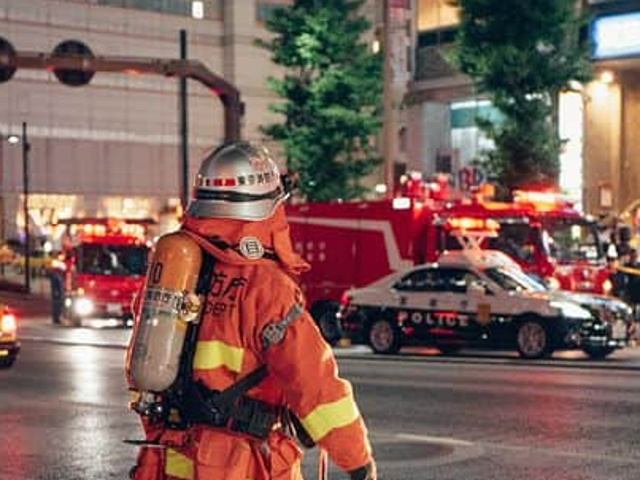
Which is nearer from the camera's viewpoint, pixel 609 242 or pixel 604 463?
pixel 604 463

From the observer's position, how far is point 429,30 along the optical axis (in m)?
45.5

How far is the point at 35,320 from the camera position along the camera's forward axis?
119 ft

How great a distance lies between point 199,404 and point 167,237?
554 millimetres

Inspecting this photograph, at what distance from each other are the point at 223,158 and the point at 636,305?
69.7 feet

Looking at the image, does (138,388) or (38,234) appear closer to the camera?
(138,388)

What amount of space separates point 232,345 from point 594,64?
115ft

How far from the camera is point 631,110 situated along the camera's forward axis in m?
38.7

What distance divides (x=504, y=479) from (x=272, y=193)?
5.50 m

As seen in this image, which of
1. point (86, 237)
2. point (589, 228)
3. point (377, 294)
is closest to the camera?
point (377, 294)

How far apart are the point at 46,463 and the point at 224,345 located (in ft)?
21.8

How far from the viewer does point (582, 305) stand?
20664mm

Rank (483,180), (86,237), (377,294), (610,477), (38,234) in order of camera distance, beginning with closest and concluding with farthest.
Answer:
(610,477)
(377,294)
(86,237)
(483,180)
(38,234)

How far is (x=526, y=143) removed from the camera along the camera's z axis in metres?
36.1

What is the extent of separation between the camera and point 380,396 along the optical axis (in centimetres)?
1498

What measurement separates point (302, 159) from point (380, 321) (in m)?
22.0

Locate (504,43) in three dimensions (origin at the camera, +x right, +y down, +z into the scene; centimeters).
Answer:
(465, -495, 3588)

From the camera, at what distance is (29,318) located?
1466 inches

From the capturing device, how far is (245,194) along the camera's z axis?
452 centimetres

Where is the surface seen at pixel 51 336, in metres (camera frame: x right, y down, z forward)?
(-5.62, 2.01, 29.08)

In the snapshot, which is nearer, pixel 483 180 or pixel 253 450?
pixel 253 450

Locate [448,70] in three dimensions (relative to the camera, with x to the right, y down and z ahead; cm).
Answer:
(407, -535, 4489)

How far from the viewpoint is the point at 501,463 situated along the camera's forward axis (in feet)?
33.7
